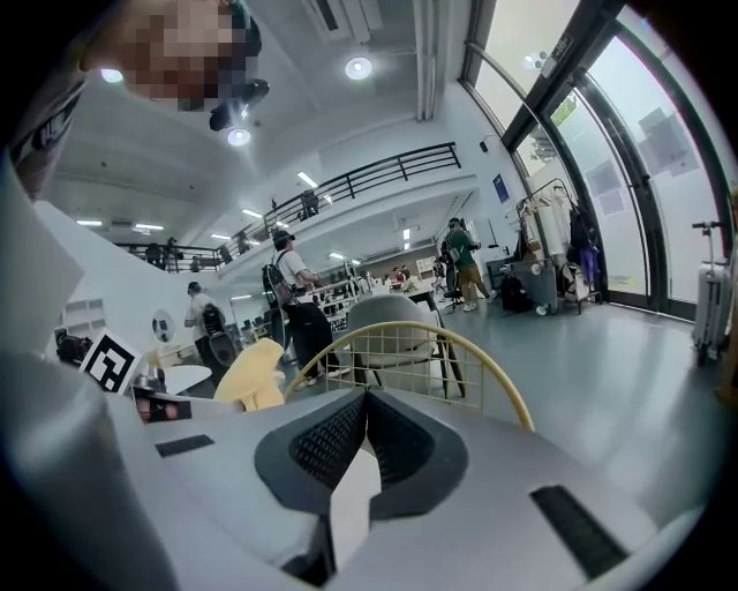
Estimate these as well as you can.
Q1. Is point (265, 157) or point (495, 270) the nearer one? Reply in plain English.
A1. Point (495, 270).

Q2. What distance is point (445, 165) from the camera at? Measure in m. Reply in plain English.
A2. Somewhere near 3.25 metres.

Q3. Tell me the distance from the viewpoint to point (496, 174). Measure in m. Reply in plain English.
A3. Maybe 2.30 metres.

